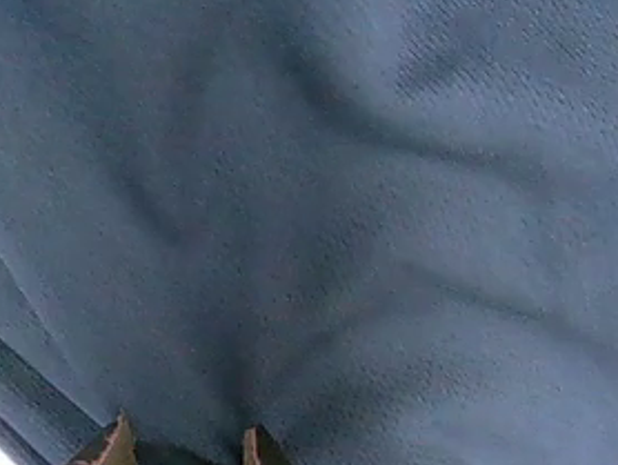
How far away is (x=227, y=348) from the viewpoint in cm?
14.0

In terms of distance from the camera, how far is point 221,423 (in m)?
0.143

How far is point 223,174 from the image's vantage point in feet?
0.438

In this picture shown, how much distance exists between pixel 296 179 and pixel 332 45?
0.020 m

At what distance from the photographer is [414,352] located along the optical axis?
5.70 inches

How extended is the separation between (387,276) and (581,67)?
0.139 ft

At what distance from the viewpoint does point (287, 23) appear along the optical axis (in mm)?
127

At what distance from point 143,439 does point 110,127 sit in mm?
51

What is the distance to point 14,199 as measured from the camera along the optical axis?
0.410 feet

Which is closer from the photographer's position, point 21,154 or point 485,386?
point 21,154

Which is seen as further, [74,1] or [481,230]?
[481,230]

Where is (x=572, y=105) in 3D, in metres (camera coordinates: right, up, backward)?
(0.039, 0.019, -0.139)

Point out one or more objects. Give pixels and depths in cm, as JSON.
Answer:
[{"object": "shorts", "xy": [379, 94], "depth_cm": 13.1}]

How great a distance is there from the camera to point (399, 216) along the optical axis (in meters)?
0.139

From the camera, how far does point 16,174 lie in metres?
0.124

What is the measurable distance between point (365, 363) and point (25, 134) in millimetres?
64

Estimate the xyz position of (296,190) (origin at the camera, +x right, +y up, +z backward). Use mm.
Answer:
(-2, 6, -136)
